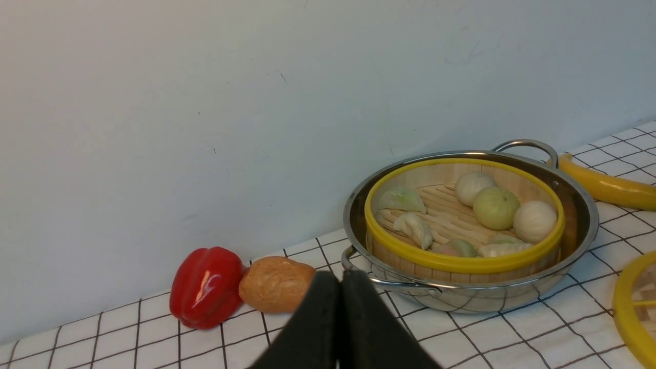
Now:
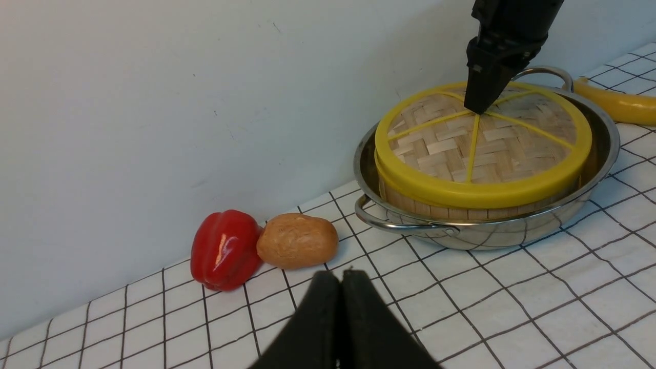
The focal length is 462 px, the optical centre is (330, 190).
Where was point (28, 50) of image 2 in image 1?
[41, 73]
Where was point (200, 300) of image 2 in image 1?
[174, 336]
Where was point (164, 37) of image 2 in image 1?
[175, 75]
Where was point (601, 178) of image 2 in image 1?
[581, 254]
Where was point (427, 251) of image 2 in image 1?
[408, 309]
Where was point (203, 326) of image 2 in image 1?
[175, 363]
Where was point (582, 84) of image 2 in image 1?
[566, 160]
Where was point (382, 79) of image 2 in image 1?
[378, 136]
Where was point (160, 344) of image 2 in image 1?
out of view
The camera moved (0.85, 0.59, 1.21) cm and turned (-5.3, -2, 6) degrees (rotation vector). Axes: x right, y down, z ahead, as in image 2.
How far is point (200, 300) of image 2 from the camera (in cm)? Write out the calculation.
Same point in image 1: (174, 336)
Lens distortion: small
Without the rotation = (174, 336) rotated by (5.3, 2, -6) degrees = (209, 303)
Parallax in x = 209 − 200 = 9 px, too small to triangulate
Depth by eye ≈ 53.7 cm
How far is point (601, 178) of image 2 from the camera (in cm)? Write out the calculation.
Same point in image 1: (581, 254)
Lens distortion: small
Without the rotation = (581, 254) rotated by (5.3, 2, -6) degrees = (604, 184)
Parallax in y = 184 − 178 = 6 px, too small to triangulate
Depth by eye ≈ 42.1 cm
